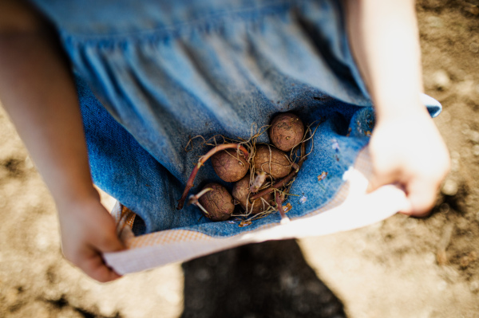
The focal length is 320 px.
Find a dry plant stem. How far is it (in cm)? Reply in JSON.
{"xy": [202, 162], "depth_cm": 22.1}
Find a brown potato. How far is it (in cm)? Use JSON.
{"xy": [243, 195], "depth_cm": 25.0}
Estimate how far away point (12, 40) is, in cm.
15.5
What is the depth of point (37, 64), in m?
0.160
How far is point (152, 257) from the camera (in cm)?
18.6
